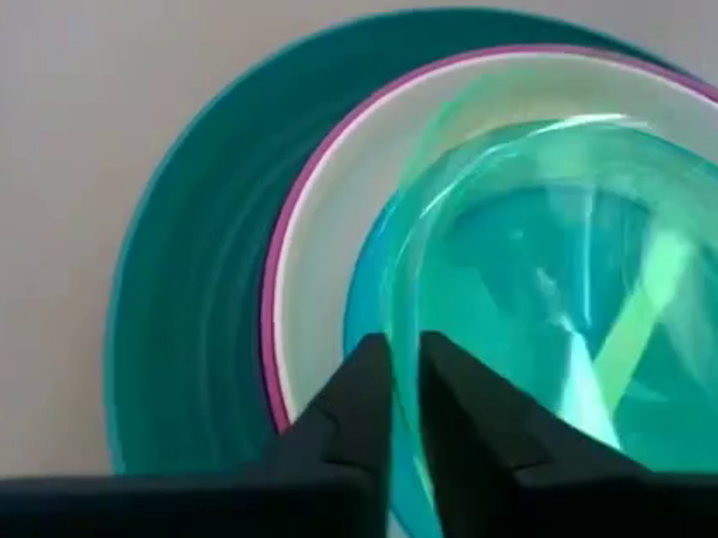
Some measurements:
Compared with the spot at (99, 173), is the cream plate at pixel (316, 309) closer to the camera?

yes

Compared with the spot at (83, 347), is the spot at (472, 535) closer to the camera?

yes

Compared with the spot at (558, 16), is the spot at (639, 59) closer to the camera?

yes

